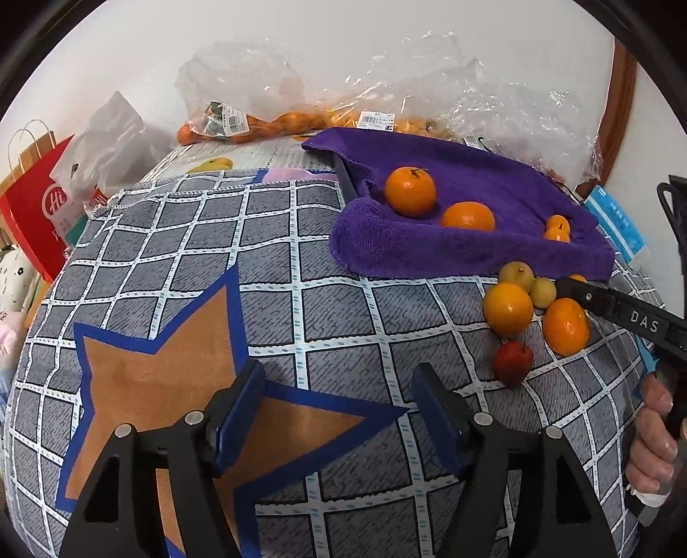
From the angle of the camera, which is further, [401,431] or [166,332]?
[166,332]

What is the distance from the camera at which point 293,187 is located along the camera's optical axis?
224mm

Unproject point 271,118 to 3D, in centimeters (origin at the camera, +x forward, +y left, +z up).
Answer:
(28.6, 9.0, 24.1)

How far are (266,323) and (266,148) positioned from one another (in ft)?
0.864

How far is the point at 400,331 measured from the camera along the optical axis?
13.9 centimetres

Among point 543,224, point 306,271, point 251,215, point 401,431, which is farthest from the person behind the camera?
point 543,224

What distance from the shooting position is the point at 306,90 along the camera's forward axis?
353 mm

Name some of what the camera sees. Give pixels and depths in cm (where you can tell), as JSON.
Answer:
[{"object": "red paper bag", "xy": [39, 223]}, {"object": "red fruit", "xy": [513, 362], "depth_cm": 11.3}]

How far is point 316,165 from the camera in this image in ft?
0.866

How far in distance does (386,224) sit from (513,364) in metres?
0.102

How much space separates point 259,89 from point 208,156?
10.9cm

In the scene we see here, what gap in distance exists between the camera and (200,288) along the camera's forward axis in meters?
0.145

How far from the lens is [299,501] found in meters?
0.080

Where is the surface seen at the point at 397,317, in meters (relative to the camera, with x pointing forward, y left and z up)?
(0.145, -0.033, -0.011)

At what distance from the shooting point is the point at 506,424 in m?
0.102

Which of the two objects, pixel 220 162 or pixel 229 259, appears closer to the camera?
pixel 229 259

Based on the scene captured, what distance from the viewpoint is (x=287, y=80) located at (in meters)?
0.261

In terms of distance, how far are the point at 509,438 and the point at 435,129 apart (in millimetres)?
437
